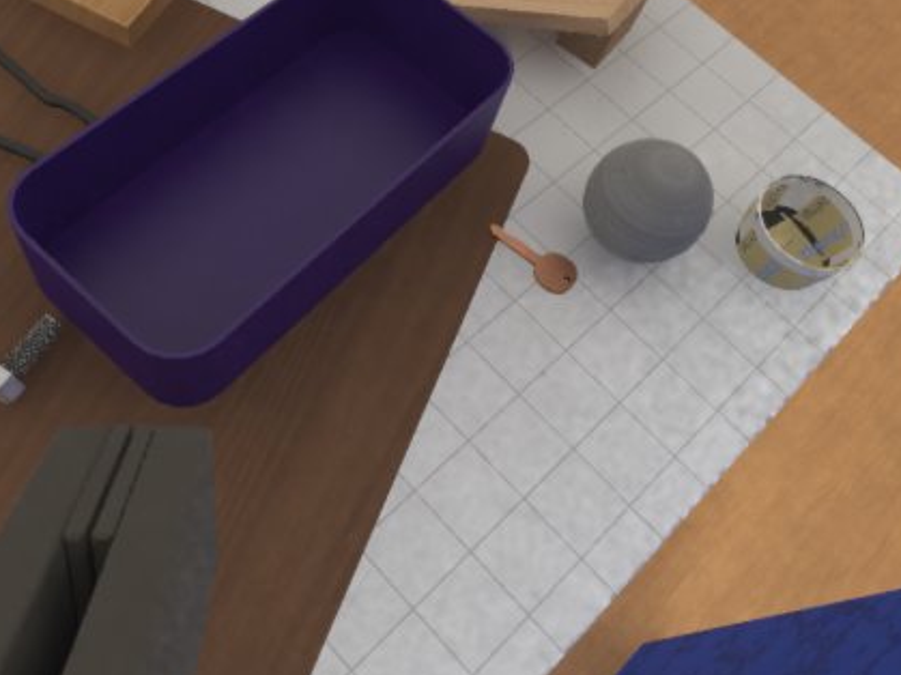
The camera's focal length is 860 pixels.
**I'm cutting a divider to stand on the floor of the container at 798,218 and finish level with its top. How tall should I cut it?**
3 cm.

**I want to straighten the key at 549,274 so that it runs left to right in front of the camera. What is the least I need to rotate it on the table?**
36 deg.

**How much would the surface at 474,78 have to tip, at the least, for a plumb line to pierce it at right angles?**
90 deg.

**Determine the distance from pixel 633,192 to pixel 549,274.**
6 cm.

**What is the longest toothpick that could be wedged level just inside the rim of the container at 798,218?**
6 cm.

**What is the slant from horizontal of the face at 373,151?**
0 deg.

